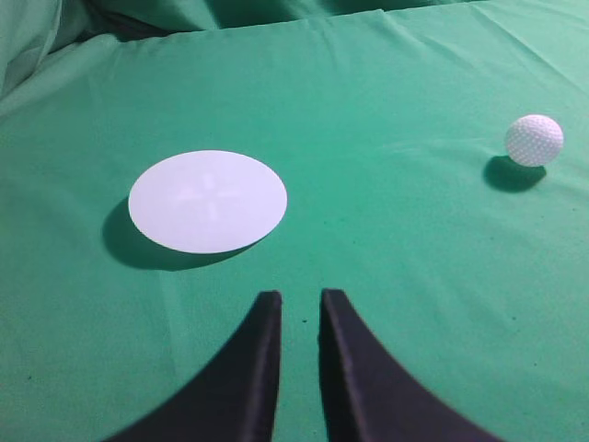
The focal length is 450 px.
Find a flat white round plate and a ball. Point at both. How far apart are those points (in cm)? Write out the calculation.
Flat white round plate: at (207, 202), depth ≈ 31.7 cm
Ball: at (535, 141), depth ≈ 32.2 cm
Difference across the image ≈ 23.5 cm
Depth difference = 32.2 - 31.7 = 0.5 cm
Distance = √(difference across the image² + depth difference²) = √(23.5² + 0.5²) = 23.5 cm
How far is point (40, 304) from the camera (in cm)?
26.3
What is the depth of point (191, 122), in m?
0.410
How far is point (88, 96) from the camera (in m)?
0.453
